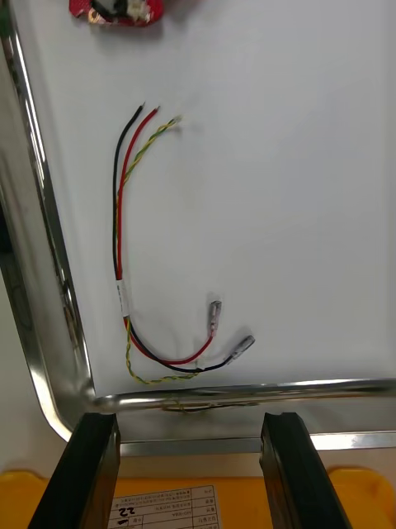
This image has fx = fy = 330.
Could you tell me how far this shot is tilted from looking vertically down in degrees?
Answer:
16°
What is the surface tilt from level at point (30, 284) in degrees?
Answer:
68°
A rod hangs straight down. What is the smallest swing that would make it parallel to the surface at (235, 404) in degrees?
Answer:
34°
